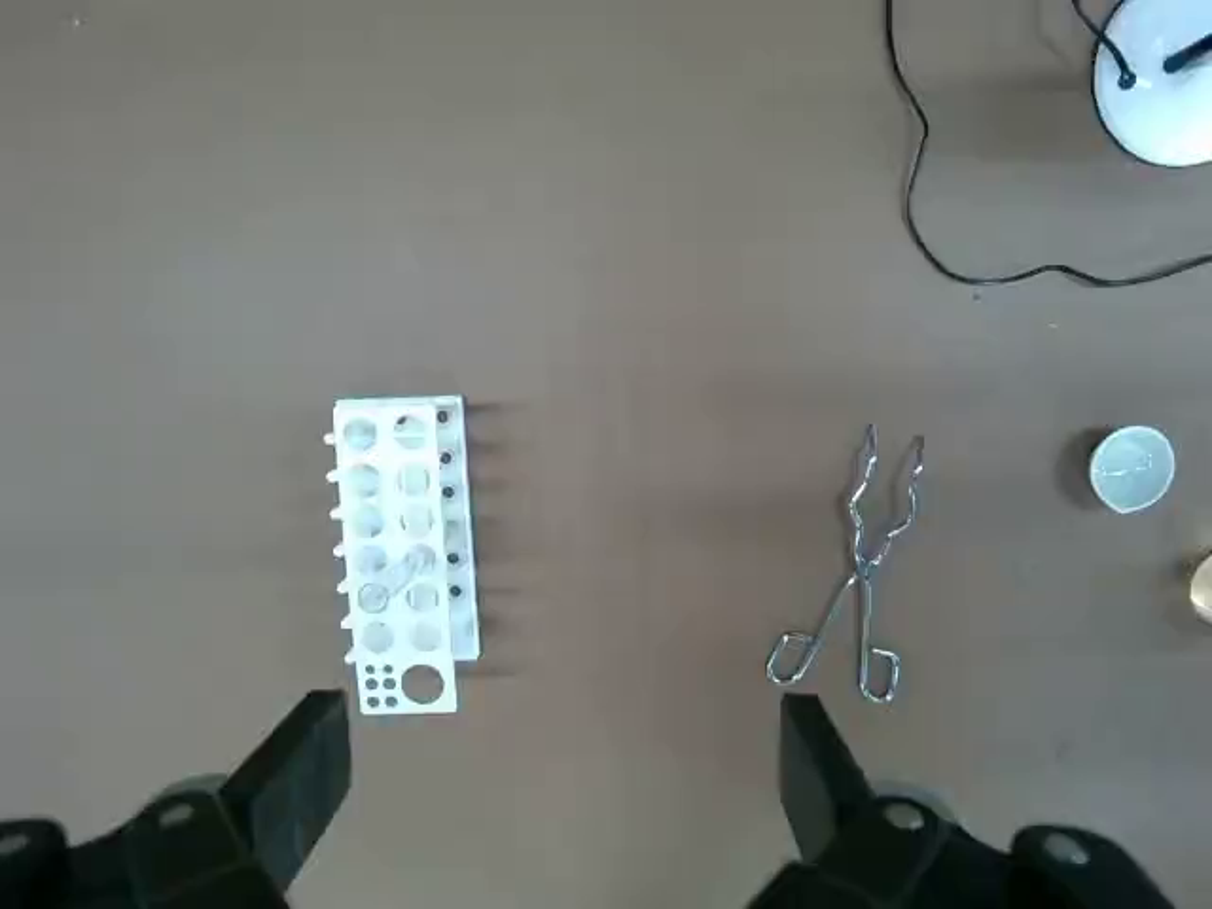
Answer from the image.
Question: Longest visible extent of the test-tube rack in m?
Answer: approx. 0.223 meters

